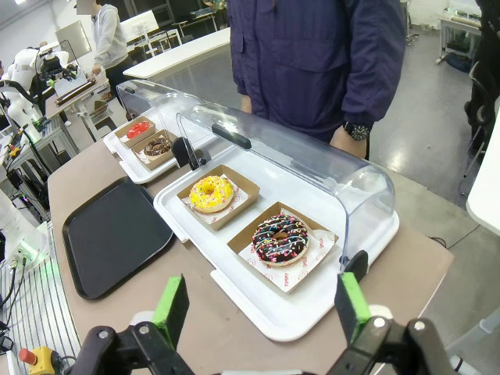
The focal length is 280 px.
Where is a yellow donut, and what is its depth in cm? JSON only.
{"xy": [211, 195], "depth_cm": 56.5}
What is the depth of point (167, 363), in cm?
7.8
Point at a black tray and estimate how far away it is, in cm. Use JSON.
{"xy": [115, 232], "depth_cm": 62.5}
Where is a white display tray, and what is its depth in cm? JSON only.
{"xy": [283, 316], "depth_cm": 39.2}
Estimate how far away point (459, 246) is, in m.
1.067
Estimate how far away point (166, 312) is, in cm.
10.9
